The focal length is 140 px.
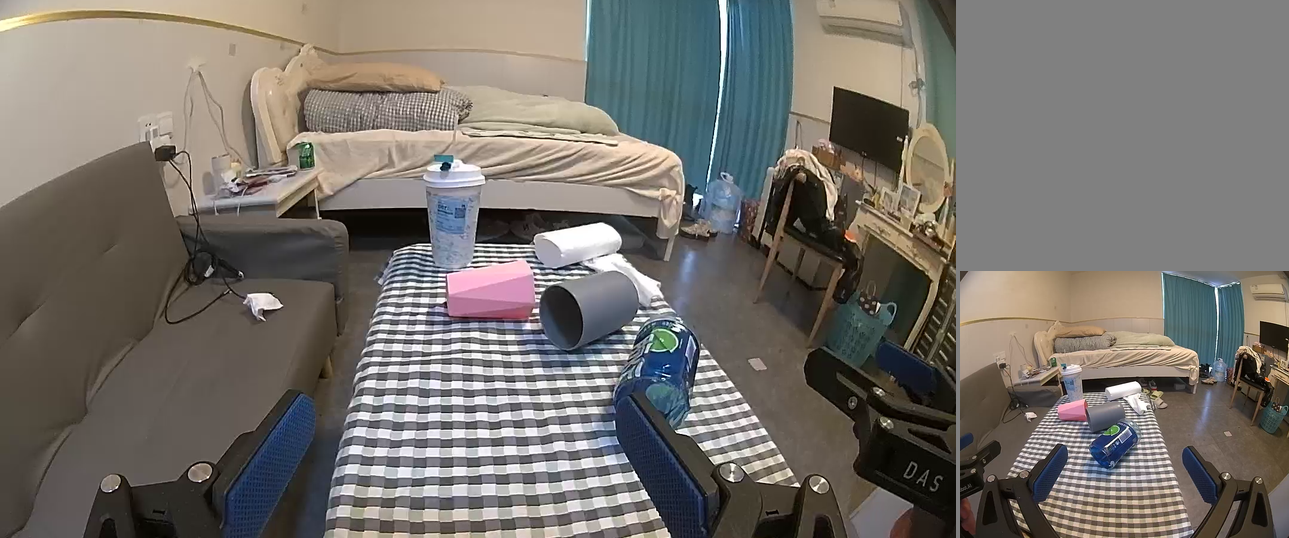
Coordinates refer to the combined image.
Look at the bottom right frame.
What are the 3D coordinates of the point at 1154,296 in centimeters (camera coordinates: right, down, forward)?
(68.5, -249.6, 239.0)

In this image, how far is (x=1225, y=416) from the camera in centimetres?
127.5

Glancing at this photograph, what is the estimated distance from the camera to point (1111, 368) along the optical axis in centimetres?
160.3

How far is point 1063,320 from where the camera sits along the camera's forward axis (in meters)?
2.209

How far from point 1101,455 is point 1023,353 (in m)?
1.660

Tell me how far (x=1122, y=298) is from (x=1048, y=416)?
311.7 centimetres

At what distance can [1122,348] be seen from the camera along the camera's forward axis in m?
1.835

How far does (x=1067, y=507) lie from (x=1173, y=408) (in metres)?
1.443

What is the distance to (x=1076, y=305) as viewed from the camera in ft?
7.935

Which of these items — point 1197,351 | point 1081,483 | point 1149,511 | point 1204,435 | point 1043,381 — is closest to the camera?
point 1149,511

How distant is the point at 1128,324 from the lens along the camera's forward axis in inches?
106.22

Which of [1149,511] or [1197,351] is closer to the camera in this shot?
[1149,511]

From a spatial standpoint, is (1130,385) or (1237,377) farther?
(1237,377)

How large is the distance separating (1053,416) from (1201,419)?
4.359ft

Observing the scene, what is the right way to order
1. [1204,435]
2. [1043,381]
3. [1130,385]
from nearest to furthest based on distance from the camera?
[1130,385]
[1204,435]
[1043,381]

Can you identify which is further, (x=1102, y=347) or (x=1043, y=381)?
(x=1102, y=347)

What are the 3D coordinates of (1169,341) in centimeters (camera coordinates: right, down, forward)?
(73.3, -102.3, 201.2)

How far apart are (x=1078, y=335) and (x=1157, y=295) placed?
7.231ft

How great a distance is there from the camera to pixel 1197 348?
9.697 ft

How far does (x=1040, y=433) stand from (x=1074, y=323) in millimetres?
3108

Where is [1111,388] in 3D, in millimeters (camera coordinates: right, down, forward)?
(-51, -62, 547)

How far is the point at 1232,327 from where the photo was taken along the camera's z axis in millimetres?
2164

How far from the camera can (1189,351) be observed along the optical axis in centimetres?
156.4
